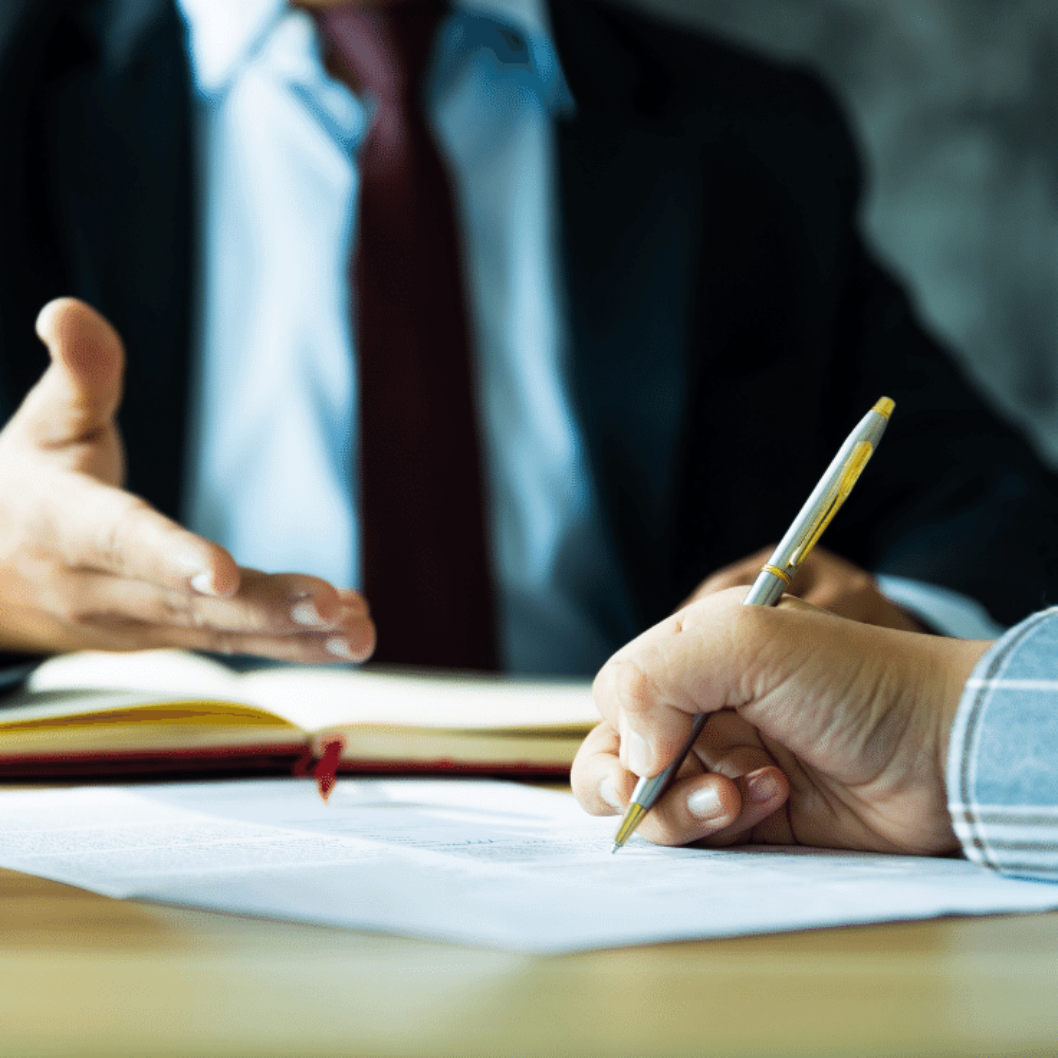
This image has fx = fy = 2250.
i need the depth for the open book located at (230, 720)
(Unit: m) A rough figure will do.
0.78 meters.

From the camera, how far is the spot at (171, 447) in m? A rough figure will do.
1.11 meters, roughly.

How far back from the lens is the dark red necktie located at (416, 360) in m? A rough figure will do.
The camera is 1.12 meters from the dark red necktie located at (416, 360).

